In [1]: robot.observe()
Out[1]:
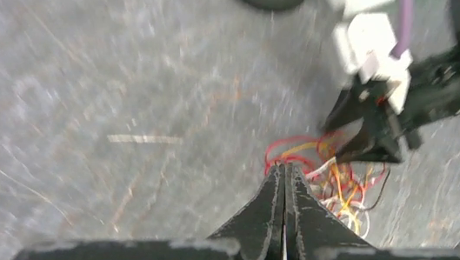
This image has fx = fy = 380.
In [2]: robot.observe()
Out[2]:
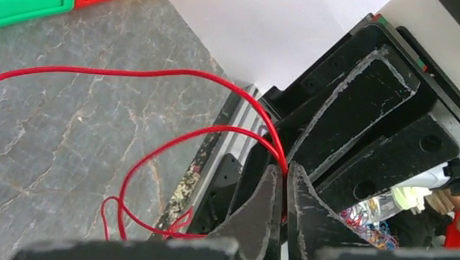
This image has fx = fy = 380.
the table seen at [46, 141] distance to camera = 423mm
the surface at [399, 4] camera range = 138mm
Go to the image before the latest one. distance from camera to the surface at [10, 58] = 397mm
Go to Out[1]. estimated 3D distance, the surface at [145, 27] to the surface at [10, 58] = 131mm
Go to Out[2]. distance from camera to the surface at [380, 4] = 612mm
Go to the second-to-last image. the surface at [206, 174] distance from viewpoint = 391mm
